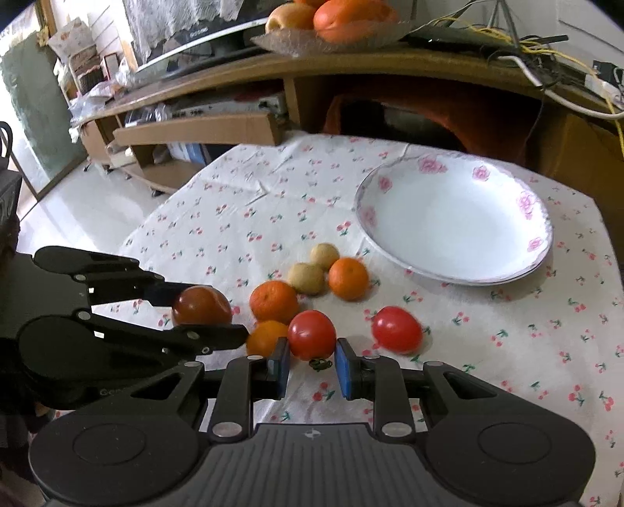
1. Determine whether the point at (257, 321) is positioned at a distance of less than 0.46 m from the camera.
Yes.
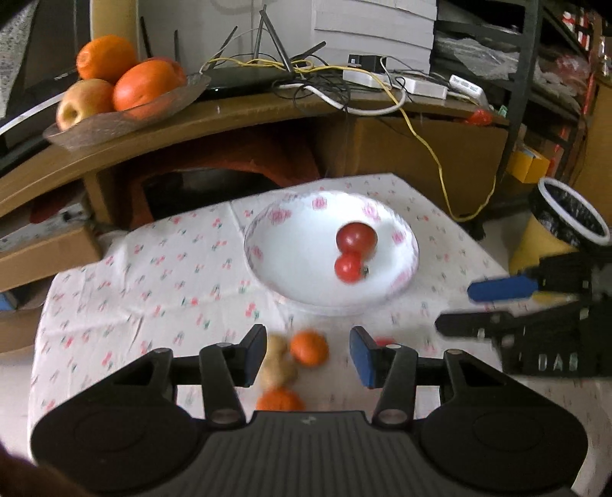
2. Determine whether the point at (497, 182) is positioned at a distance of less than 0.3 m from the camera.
No.
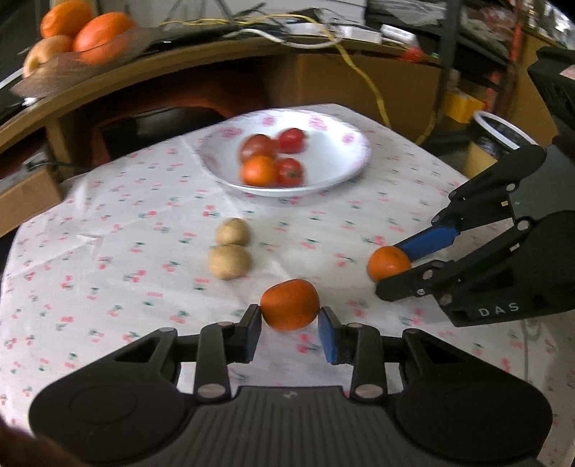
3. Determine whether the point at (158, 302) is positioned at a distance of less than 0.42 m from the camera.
Yes.
